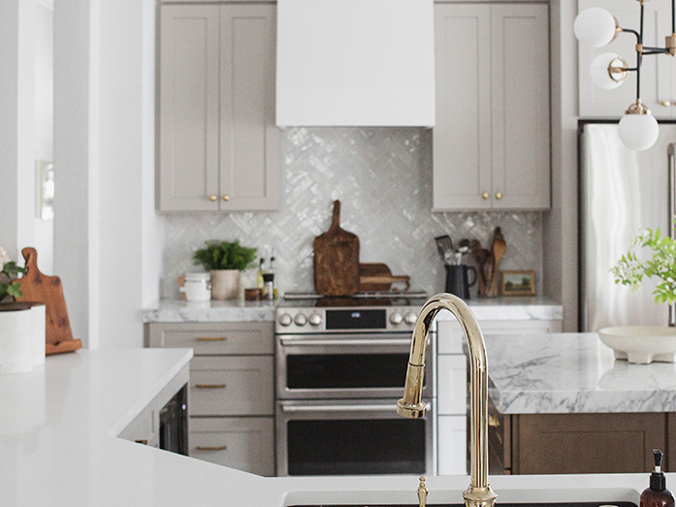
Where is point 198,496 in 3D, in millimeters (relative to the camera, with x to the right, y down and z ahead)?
(-231, 403, 1540)

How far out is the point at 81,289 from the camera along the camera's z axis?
3.97m

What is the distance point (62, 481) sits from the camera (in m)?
1.64

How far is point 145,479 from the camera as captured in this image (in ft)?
5.39

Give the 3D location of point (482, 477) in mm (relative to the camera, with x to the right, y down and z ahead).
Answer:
(195, 301, 1225)

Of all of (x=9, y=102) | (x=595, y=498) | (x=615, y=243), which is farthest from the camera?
(x=615, y=243)

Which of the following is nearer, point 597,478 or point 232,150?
point 597,478

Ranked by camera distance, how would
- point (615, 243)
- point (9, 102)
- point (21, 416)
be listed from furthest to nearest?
point (615, 243)
point (9, 102)
point (21, 416)

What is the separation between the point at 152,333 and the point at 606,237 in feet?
6.90

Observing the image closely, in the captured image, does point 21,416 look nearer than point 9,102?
Yes

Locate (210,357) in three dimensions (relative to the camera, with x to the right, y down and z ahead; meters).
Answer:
(-0.58, 0.47, 4.20)

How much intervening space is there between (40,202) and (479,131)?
3.14 meters

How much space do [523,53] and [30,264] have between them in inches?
100

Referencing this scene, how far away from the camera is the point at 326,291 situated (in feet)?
15.4

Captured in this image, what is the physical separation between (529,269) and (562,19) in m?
1.30

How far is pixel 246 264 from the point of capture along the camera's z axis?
4.56 meters

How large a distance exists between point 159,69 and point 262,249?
41.6 inches

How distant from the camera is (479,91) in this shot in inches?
171

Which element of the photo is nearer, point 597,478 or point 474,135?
point 597,478

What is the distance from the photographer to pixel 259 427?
13.8 feet

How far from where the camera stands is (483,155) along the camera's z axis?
435 centimetres

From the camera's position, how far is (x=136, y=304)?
13.8 ft

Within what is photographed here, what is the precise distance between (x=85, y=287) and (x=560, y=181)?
2185 mm
